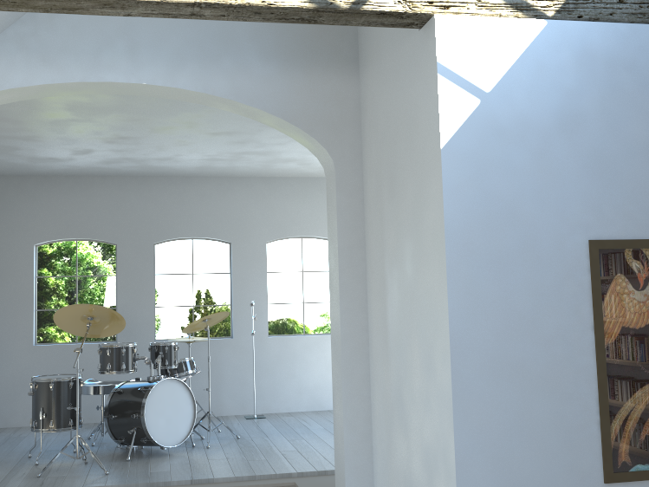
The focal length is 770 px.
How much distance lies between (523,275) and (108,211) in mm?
6863

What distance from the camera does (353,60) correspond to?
182 inches

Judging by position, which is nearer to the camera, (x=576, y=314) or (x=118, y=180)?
(x=576, y=314)

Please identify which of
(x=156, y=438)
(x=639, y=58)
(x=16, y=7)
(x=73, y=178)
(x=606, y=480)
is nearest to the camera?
(x=16, y=7)

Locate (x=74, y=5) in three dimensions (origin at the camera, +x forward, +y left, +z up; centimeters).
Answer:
(314, 104, 99)

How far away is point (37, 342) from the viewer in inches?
356

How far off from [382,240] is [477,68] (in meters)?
1.16

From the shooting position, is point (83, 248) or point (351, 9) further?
point (83, 248)

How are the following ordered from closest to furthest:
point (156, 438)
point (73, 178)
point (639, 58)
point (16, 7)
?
point (16, 7), point (639, 58), point (156, 438), point (73, 178)

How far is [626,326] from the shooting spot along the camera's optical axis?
3433 millimetres

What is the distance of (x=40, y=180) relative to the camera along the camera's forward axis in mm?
9105

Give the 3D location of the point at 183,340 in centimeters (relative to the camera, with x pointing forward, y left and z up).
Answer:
(825, 152, -105)

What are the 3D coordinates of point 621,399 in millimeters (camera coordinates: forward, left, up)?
(3398, -1294, -681)

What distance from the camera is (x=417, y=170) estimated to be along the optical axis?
362cm

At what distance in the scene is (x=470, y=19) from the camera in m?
3.40

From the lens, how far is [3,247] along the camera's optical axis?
353 inches

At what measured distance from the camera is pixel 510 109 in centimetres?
341

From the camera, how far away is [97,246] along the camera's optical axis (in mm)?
9285

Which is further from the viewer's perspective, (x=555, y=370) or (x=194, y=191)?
(x=194, y=191)

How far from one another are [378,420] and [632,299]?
1566mm

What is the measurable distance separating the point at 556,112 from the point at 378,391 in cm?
181

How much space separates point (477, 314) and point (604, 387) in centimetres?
65

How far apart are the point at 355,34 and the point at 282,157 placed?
3.87 m
